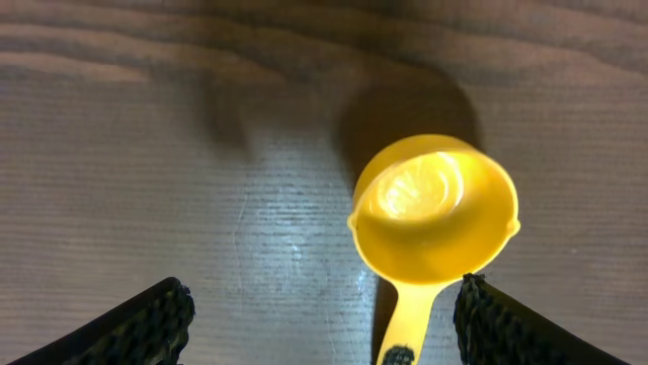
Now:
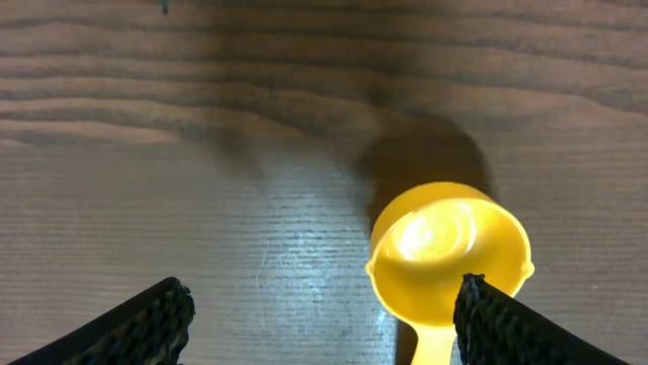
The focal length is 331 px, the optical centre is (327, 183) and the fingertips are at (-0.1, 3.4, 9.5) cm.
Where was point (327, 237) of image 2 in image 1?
[308, 193]
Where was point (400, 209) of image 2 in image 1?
[385, 163]
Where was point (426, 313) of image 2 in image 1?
[409, 272]
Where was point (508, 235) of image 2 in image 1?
[496, 192]
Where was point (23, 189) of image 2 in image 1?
out of view
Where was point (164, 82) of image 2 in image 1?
[129, 11]
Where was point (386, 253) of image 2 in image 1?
[368, 209]
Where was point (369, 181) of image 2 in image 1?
[353, 133]
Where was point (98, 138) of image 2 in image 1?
[54, 74]
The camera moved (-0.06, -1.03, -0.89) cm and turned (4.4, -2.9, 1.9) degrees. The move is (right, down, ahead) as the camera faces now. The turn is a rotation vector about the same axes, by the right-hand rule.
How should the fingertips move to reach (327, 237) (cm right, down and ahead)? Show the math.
Same point in image 1: (308, 193)
Lens distortion: small
Without the rotation = (308, 193) rotated by (-4.4, 2.9, -1.9) degrees = (325, 219)
Shift in y = 219 - 237 = -18 px
Pixels from centre = 219 - 183 = 36 px
Depth = (focal length * move down - pixels from centre * move ahead) / shift = (331 * (-1.03) - 36 * (-0.89)) / (-18) = (-340.93 - (-32.04)) / (-18) = -308.89 / (-18) = 17.2 cm
Right of the camera = (x - centre x) * depth / focal length = (327 - 327) * 17.2 / 331 = 0.0 cm
Down from the camera = (y - centre y) * depth / focal length = (237 - 183) * 17.2 / 331 = 2.8 cm
Offset = (right, down, depth) - fingertips = (0.0, 2.8, 17.2) - (-0.1, 3.4, 9.5) = (0.1, -0.6, 7.7) cm
Between the fingers? no
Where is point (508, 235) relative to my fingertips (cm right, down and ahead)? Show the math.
Same point in image 1: (496, 192)
Lens distortion: small
Without the rotation = (496, 192) rotated by (-4.4, 2.9, -1.9) degrees = (519, 212)
Shift in y = 212 - 235 = -23 px
Pixels from centre = 212 - 183 = 29 px
Depth = (focal length * move down - pixels from centre * move ahead) / shift = (331 * (-1.03) - 29 * (-0.89)) / (-23) = (-340.93 - (-25.81)) / (-23) = -315.12 / (-23) = 13.7 cm
Right of the camera = (x - centre x) * depth / focal length = (508 - 327) * 13.7 / 331 = 7.5 cm
Down from the camera = (y - centre y) * depth / focal length = (235 - 183) * 13.7 / 331 = 2.2 cm
Offset = (right, down, depth) - fingertips = (7.5, 2.2, 13.7) - (-0.1, 3.4, 9.5) = (7.6, -1.2, 4.2) cm
Between the fingers? no
